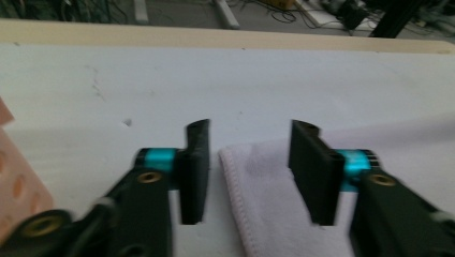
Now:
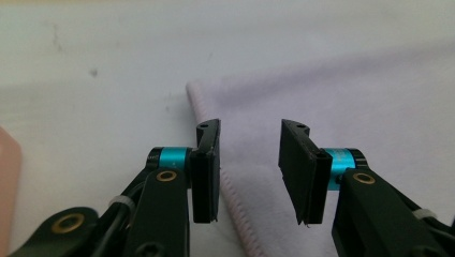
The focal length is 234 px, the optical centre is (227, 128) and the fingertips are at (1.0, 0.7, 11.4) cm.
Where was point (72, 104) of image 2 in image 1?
[105, 154]
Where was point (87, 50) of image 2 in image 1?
[123, 98]
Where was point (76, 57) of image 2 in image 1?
[113, 104]
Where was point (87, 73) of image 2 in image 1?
[121, 122]
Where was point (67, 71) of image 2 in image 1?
[103, 118]
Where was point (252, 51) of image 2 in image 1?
[279, 112]
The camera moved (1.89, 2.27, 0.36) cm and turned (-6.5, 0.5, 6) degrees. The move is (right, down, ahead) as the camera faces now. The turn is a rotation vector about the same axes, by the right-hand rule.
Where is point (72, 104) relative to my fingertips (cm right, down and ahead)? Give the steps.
Same point in image 1: (105, 154)
Lens distortion: small
Without the rotation = (105, 154) rotated by (6.5, -0.5, -6) degrees = (106, 140)
Disparity in y = 140 - 104 = 36 px
Pixels from centre = 140 - 128 = 12 px
Depth = (focal length × move down - pixels from centre × move ahead) / disparity = (234 × 2.27 - 12 × 0.36) / 36 = (531.18 - 4.32) / 36 = 526.86 / 36 = 14.6 cm
Right of the camera = (x - centre x) × depth / focal length = (72 - 227) × 14.6 / 234 = -9.7 cm
Down from the camera = (y - centre y) × depth / focal length = (104 - 128) × 14.6 / 234 = -1.5 cm
From the fingertips = (right, down, depth) - fingertips = (-9.7, -1.5, 14.6) - (1.0, 0.7, 11.4) = (-10.7, -2.2, 3.2) cm
Would closing now pinch that exact spot? no
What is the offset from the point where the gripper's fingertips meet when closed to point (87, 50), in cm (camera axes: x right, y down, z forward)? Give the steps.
Same point in image 1: (123, 98)
Lens distortion: small
Without the rotation = (123, 98) rotated by (6.5, -0.5, -6) degrees = (115, 82)
Disparity in y = 82 - 50 = 32 px
Pixels from centre = 82 - 128 = -46 px
Depth = (focal length × move down - pixels from centre × move ahead) / disparity = (234 × 2.27 - (-46) × 0.36) / 32 = (531.18 - (-16.56)) / 32 = 547.74 / 32 = 17.1 cm
Right of the camera ≈ -10.4 cm
Down from the camera ≈ -5.8 cm
From the fingertips = (right, down, depth) - fingertips = (-10.4, -5.8, 17.1) - (1.0, 0.7, 11.4) = (-11.4, -6.5, 5.7) cm
Would closing now pinch that exact spot? no
